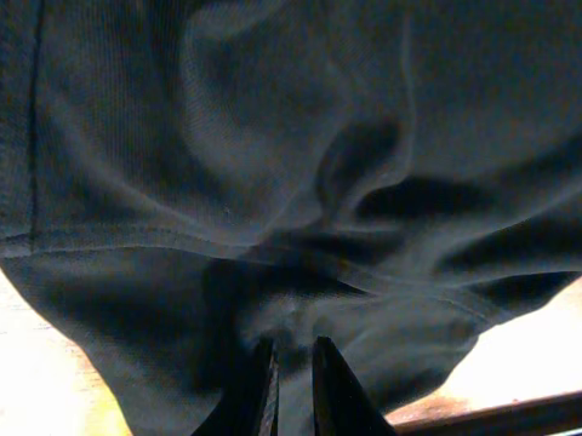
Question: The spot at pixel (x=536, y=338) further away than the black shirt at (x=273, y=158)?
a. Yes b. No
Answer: a.

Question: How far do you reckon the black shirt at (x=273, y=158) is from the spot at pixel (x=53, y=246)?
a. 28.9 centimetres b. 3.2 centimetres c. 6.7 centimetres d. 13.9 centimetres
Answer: c.

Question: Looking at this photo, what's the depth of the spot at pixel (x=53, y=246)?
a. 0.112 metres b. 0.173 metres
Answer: a.

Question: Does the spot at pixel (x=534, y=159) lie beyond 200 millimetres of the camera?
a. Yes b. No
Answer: b.

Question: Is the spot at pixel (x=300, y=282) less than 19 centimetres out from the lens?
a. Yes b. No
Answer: a.

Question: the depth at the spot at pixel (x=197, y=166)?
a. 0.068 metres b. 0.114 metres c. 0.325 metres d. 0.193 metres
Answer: b.

